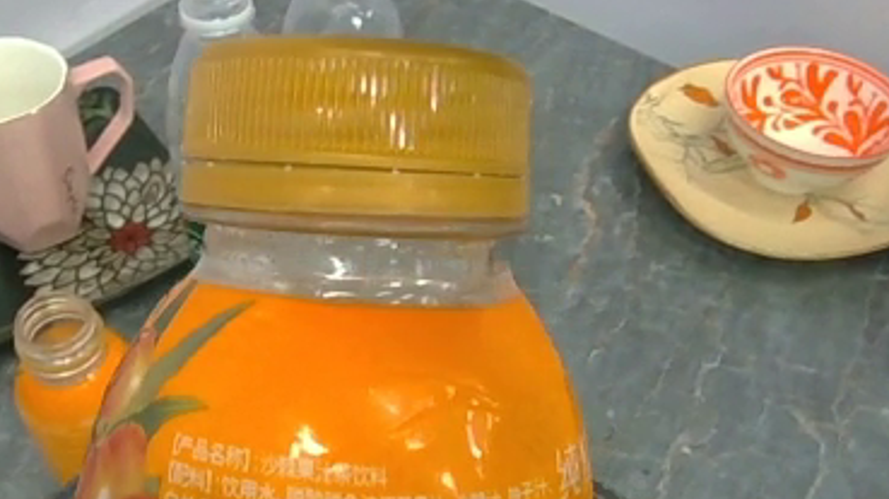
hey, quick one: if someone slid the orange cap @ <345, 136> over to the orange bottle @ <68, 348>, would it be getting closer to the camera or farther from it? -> Farther
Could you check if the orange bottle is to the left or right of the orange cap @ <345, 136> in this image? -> Left
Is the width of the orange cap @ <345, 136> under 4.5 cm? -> Yes
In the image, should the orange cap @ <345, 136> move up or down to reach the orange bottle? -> Down
